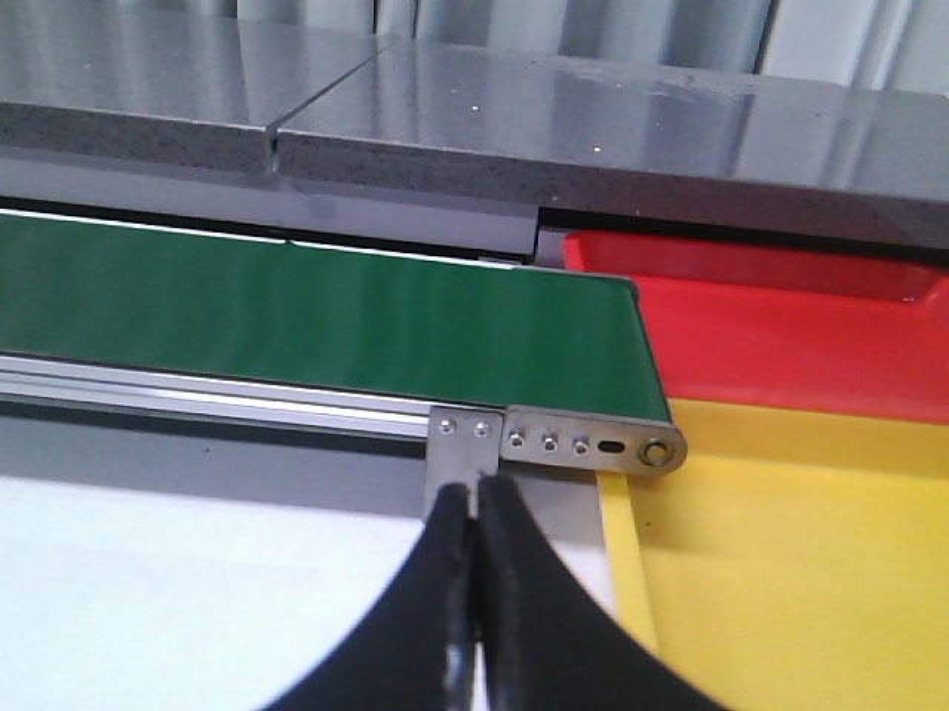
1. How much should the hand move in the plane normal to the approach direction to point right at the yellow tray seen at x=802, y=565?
15.2 centimetres right and 15.1 centimetres down.
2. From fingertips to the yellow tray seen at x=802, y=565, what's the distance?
Around 28.7 centimetres.
